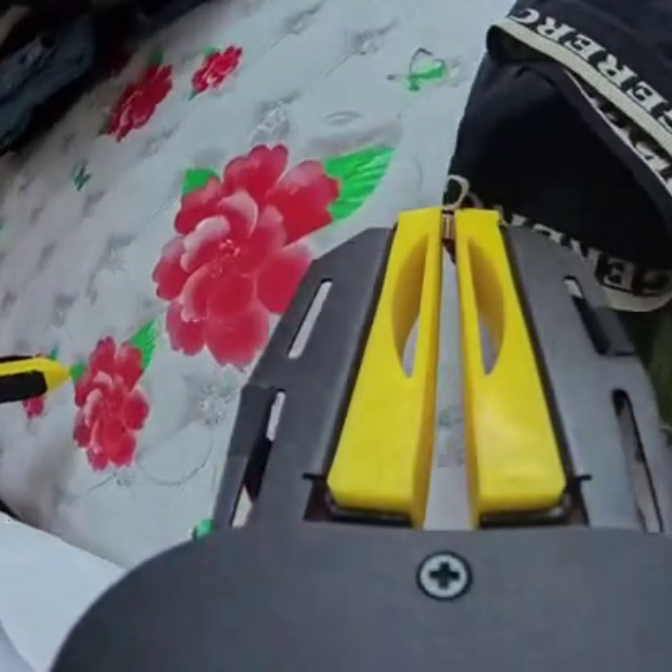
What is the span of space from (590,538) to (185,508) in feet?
1.062

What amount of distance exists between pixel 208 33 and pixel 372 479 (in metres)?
0.598

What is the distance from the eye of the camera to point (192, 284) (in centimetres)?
36.9

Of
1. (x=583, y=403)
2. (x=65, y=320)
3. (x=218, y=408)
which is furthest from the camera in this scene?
(x=65, y=320)

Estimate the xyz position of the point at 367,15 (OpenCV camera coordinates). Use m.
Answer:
(0.019, -0.291, 0.350)

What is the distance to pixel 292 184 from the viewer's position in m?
0.338

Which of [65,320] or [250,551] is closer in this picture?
[250,551]

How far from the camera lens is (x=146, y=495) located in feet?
1.139

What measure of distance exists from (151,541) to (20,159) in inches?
29.27

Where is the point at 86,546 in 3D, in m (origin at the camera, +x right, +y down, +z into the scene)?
(-0.228, 0.197, 0.376)

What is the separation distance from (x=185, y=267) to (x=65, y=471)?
0.790 ft

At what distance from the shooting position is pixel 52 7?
0.509 meters

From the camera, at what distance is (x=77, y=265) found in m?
0.485

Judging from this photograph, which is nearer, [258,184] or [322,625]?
[322,625]

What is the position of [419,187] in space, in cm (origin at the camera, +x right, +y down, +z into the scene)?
(5.3, -9.5, 27.9)

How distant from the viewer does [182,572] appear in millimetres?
57

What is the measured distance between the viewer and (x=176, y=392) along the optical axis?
35.2 centimetres

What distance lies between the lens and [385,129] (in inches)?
12.04

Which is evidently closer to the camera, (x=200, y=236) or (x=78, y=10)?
(x=200, y=236)

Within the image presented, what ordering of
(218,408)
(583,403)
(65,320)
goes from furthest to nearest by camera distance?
(65,320)
(218,408)
(583,403)

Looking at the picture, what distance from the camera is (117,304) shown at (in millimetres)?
420

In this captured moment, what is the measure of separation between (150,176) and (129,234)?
67mm
